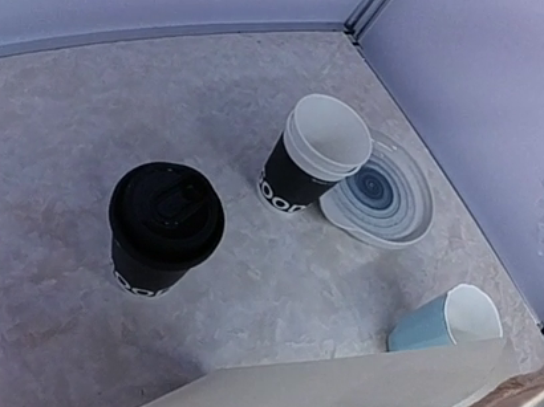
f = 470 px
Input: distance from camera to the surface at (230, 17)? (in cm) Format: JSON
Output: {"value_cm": 69.2}
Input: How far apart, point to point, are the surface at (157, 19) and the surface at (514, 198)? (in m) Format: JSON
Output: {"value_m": 0.622}
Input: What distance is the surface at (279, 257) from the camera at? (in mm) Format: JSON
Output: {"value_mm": 501}
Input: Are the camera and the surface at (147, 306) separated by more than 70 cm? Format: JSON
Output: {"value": false}
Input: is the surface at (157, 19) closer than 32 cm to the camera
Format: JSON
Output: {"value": false}
